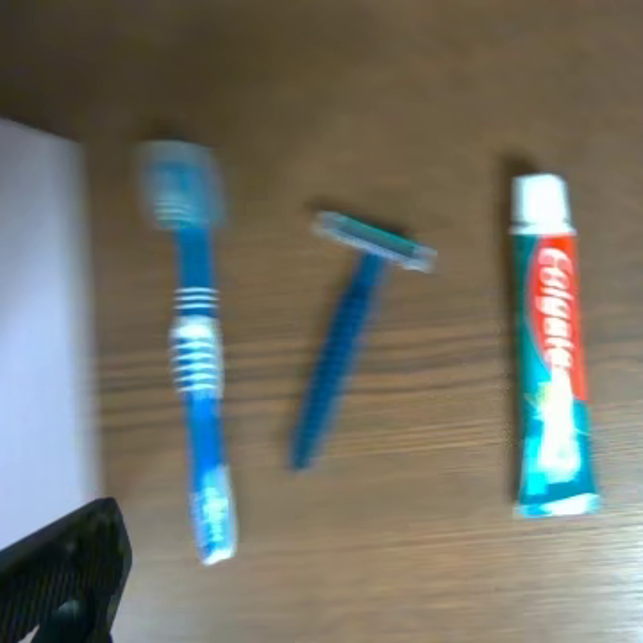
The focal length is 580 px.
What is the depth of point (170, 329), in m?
0.272
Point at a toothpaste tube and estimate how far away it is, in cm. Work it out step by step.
Pixel: (558, 481)
Edge pixels: (551, 175), (558, 515)
Size in the image = sqrt((558 - 551)^2 + (515 - 175)^2) = 340 px
Real size ≈ 14.7 cm
Depth = focal length * real size / size in the image = 580 * 14.7 / 340 = 25.1 cm
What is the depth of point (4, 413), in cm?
22.7
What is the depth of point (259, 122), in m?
0.259
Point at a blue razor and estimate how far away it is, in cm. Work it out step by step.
Pixel: (386, 249)
Edge pixels: (293, 466), (379, 229)
Size in the image = sqrt((379 - 293)^2 + (466 - 229)^2) = 252 px
Real size ≈ 11.7 cm
Depth = focal length * real size / size in the image = 580 * 11.7 / 252 = 26.9 cm
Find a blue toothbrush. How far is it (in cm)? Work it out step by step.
Pixel: (177, 161)
Edge pixels: (175, 142), (234, 548)
Size in the image = sqrt((234 - 175)^2 + (548 - 142)^2) = 410 px
Real size ≈ 19.2 cm
Depth = focal length * real size / size in the image = 580 * 19.2 / 410 = 27.2 cm
